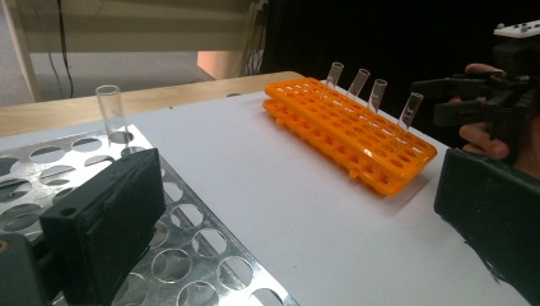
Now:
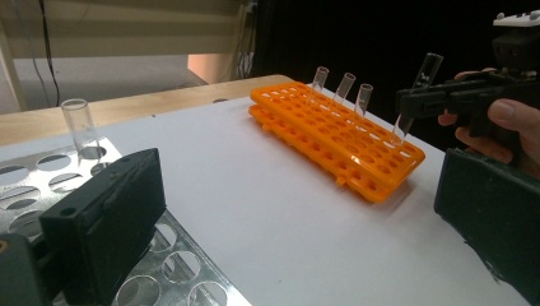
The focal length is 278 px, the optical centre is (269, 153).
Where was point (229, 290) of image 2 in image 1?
[255, 265]
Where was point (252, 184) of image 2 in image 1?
[267, 175]
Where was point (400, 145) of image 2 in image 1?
[412, 141]
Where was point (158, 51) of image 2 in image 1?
[169, 47]
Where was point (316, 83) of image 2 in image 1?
[330, 79]
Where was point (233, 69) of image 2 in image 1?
[242, 66]
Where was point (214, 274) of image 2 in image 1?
[240, 251]
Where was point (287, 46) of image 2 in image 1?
[297, 44]
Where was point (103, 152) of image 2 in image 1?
[131, 137]
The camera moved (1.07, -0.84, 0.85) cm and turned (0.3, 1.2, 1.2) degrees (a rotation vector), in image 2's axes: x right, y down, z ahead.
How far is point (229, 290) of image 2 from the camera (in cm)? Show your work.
Match in image 1: (255, 265)
Lens distortion: small
Without the rotation = (255, 265) rotated by (-0.3, -1.2, -1.2) degrees = (251, 267)
Disparity in y = 267 - 290 = -23 px
Pixels from centre = 267 - 153 = 114 px
Depth = (focal length × move down - pixels from centre × move ahead) / disparity = (278 × (-0.84) - 114 × 0.85) / (-23) = (-233.52 - 96.9) / (-23) = -330.42 / (-23) = 14.4 cm
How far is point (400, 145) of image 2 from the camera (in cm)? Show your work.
Match in image 1: (412, 141)
Lens distortion: small
Without the rotation = (412, 141) rotated by (-0.3, -1.2, -1.2) degrees = (404, 140)
Disparity in y = 140 - 145 = -5 px, too small to triangulate
Estimated depth ≈ 38.0 cm
